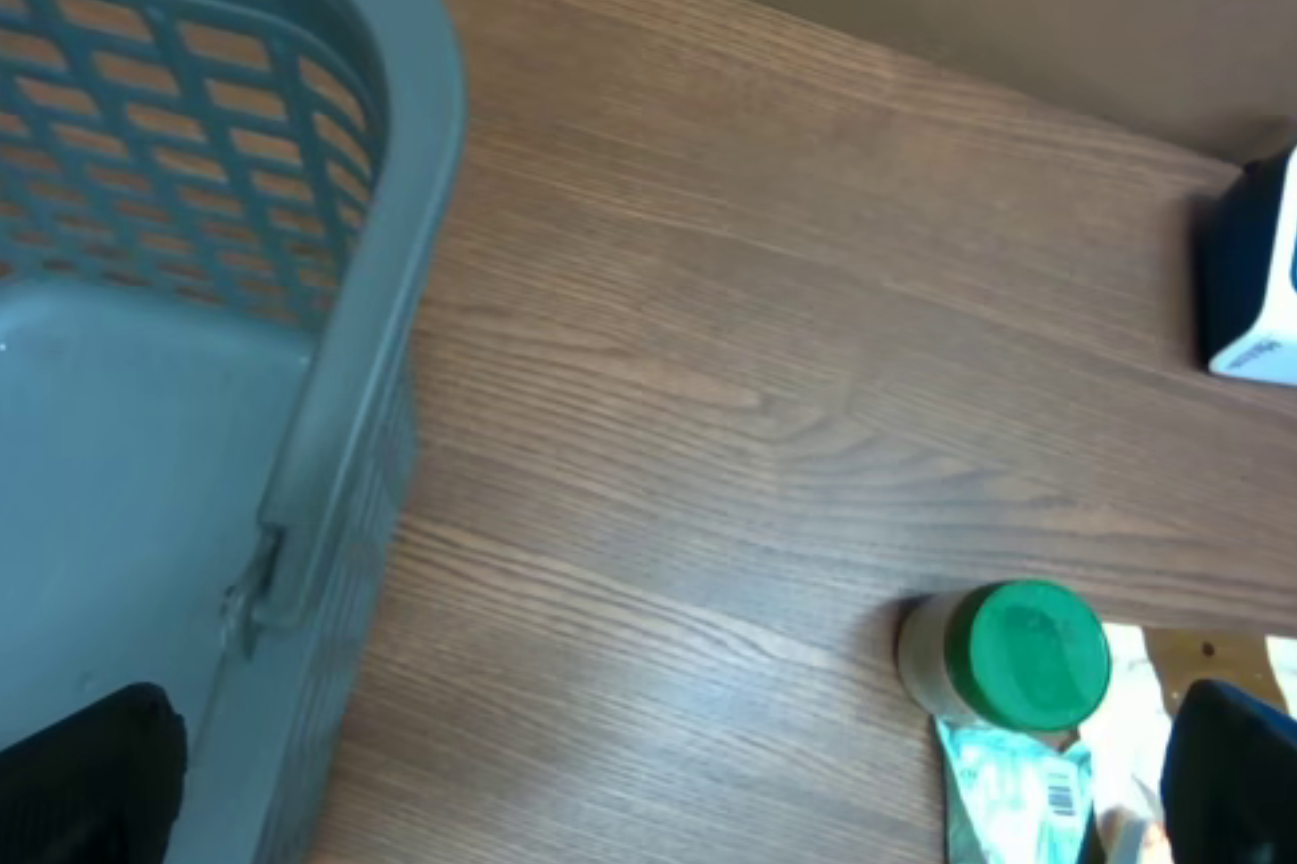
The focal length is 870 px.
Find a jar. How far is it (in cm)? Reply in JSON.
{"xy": [1001, 643], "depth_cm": 37.6}
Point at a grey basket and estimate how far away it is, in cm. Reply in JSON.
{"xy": [127, 132], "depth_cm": 28.8}
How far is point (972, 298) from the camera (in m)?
0.52
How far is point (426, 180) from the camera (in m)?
0.19
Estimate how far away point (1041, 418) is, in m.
0.50
